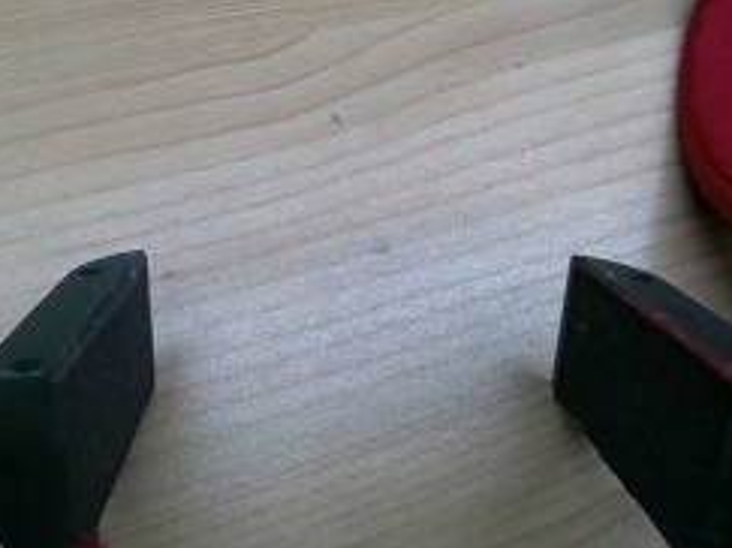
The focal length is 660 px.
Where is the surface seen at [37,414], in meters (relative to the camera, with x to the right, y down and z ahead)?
(-0.035, 0.015, 0.067)

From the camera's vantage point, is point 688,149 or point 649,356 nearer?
point 649,356

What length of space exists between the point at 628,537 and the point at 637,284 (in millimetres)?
72

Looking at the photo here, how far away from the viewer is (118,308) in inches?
3.38

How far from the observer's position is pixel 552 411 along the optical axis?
155mm

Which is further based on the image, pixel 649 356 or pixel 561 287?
pixel 561 287

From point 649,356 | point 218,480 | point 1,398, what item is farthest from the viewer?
point 218,480

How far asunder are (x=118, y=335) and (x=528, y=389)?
10.1 centimetres

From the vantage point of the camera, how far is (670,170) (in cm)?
19.5

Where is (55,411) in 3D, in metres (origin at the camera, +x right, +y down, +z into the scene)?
(-0.033, 0.015, 0.067)

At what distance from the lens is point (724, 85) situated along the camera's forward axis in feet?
0.662

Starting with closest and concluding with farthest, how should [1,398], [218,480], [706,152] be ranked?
[1,398] → [218,480] → [706,152]

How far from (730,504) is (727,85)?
0.525 feet

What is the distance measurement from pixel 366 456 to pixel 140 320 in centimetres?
6.7

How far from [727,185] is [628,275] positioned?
0.303 ft

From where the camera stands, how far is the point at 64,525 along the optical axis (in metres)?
0.072

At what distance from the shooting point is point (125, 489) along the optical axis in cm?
12.7

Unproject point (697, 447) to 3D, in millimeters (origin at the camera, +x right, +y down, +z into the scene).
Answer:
(39, 20, 82)

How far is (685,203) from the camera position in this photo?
0.626 feet

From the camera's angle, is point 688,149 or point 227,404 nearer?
point 227,404

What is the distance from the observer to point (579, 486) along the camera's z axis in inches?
5.82

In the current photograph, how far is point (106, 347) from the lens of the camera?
0.267 ft
